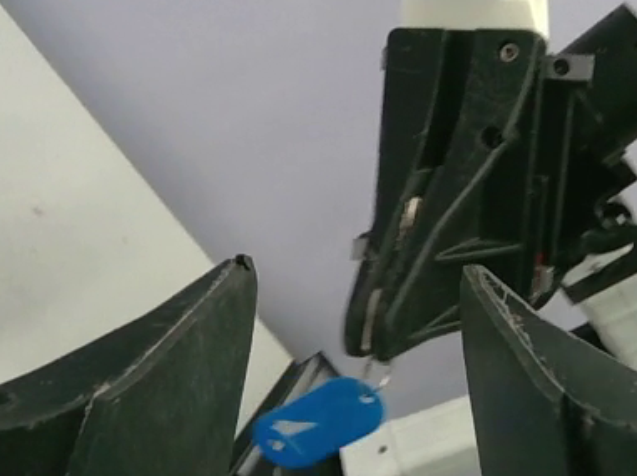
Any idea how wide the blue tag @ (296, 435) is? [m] 0.020 m.
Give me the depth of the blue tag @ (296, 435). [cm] 19.3 cm.
